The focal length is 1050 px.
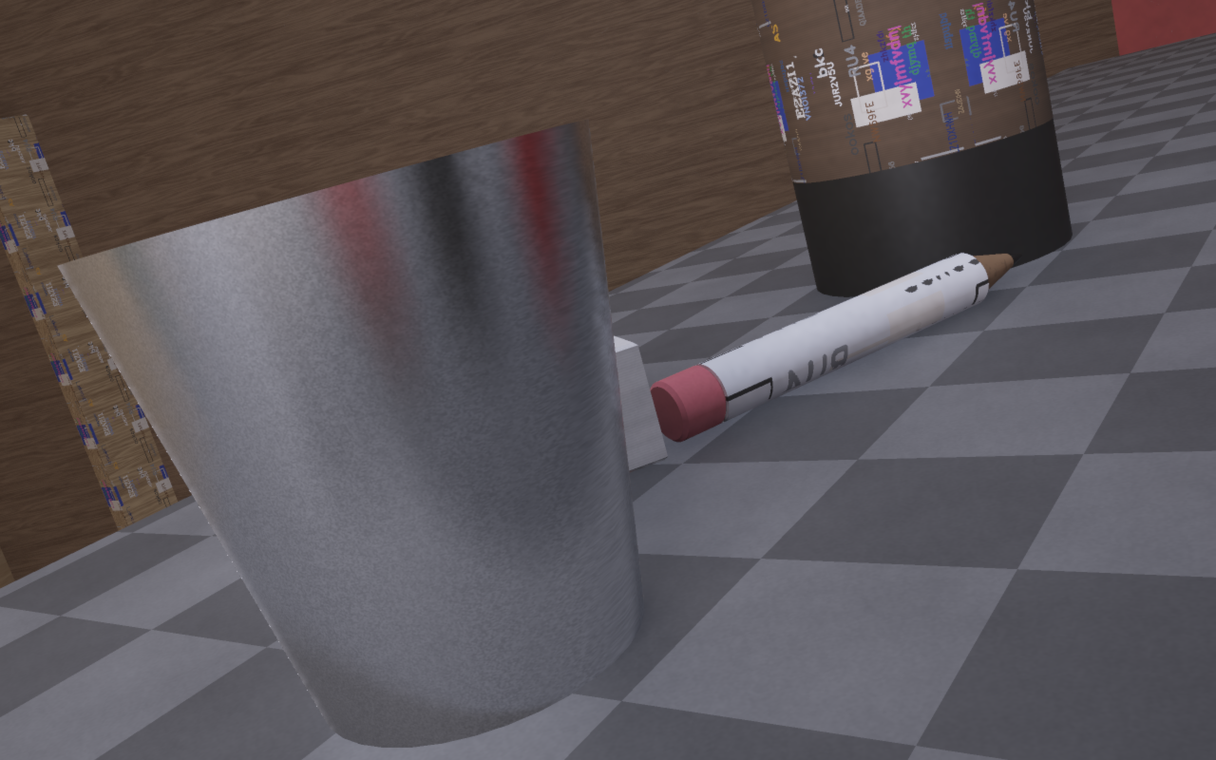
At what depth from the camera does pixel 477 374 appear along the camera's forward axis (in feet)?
0.434

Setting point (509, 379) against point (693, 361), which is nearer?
point (509, 379)

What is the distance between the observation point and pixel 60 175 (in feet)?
9.787

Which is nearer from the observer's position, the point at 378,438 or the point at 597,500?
the point at 378,438

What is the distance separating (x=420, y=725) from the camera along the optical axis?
0.147m

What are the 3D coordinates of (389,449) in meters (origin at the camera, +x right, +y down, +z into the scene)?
(-0.027, 0.009, 0.131)

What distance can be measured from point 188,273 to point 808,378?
0.174 meters

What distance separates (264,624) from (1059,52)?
288.4 cm

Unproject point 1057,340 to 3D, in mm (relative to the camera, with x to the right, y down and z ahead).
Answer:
(107, -9, 249)

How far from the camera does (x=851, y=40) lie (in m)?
0.321

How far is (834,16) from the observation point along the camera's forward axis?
322 mm

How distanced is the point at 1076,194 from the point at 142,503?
315.9cm

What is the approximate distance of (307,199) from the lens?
0.391 feet

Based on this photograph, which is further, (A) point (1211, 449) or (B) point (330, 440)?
(A) point (1211, 449)

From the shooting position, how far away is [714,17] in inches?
107.16

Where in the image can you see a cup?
(401,428)

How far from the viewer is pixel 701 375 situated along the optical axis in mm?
249
